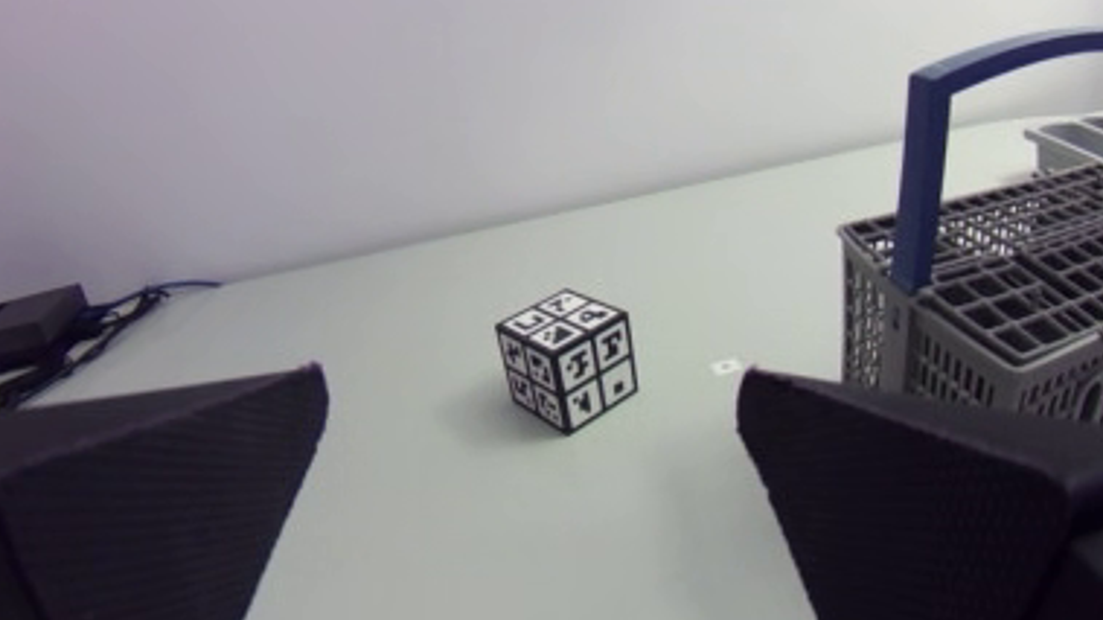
**For my lab report, what is the width of the cube? Tell me briefly.**
Probably around 8.6 cm.

**Measure the cube near column 571, row 362 to the basket near column 1057, row 312, straight line. Tell me briefly.**
Approximately 26.2 cm.

**Of the cube and the basket, which lies nearer to the camera? Answer in a sentence.**
The basket is the nearer one.

